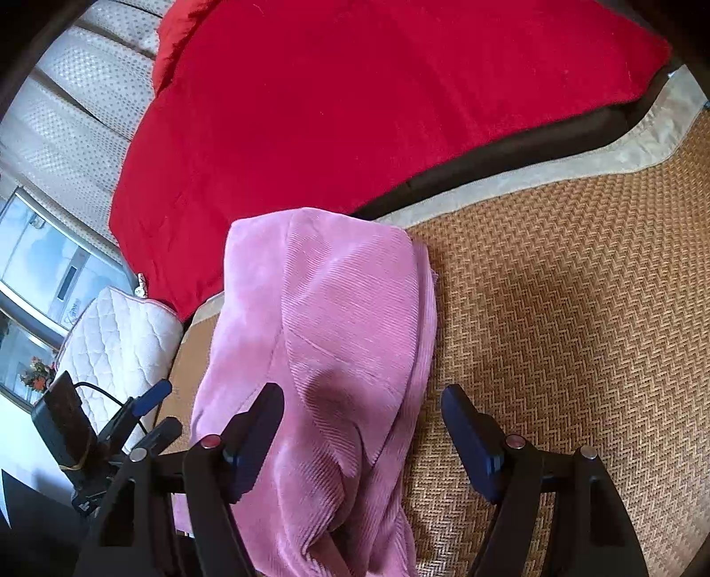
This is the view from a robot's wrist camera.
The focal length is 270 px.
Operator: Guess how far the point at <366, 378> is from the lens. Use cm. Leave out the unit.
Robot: 15.7
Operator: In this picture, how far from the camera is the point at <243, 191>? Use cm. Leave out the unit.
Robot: 40.0
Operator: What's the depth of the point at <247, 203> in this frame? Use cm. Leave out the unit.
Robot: 40.8
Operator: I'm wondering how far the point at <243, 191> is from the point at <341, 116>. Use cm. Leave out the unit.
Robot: 21.6
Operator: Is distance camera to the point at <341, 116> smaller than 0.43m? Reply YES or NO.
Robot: YES
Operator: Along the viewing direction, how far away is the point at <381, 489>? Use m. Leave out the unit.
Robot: 0.134
